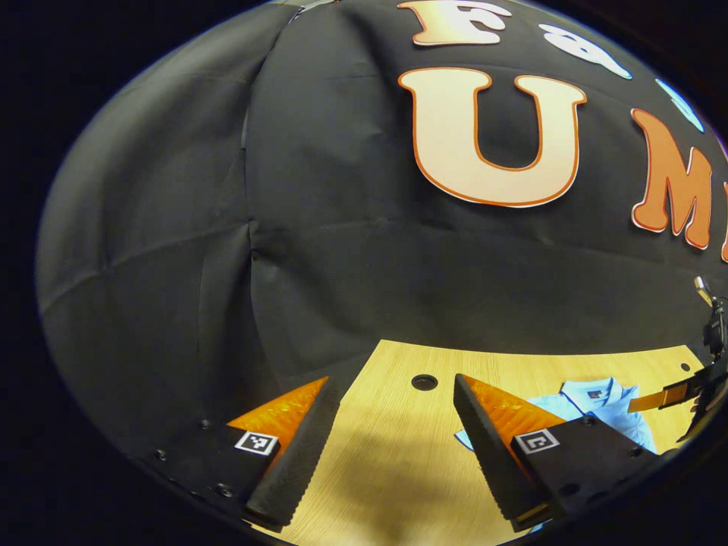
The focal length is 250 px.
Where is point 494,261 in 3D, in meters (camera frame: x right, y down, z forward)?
(0.246, -0.027, 0.414)

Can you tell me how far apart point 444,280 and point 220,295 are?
0.44 meters

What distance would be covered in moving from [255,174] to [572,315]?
2.436 feet

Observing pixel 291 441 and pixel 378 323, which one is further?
pixel 378 323

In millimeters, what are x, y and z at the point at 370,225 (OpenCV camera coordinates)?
(11, -107, 474)

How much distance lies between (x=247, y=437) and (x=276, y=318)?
451mm

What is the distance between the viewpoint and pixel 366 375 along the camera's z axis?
47.1 cm

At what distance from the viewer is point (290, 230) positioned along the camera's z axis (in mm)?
451

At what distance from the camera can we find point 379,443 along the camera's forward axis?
0.30m

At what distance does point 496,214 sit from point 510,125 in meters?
0.19

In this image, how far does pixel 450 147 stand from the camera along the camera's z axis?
34.4 centimetres

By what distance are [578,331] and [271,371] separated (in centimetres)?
74.4

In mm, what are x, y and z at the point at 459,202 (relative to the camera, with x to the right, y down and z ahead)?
(166, -144, 392)

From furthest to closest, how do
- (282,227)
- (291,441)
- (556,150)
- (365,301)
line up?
(365,301) → (282,227) → (556,150) → (291,441)

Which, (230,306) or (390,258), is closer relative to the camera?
(230,306)

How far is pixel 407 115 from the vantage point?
14.28 inches

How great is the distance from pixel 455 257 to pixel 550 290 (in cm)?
22.2

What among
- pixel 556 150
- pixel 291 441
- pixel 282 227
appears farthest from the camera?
pixel 282 227

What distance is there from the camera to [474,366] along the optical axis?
0.46 metres

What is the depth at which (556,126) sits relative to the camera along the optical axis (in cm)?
23.1

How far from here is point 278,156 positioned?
0.40 meters

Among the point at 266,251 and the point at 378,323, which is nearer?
the point at 266,251

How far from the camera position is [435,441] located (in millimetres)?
287
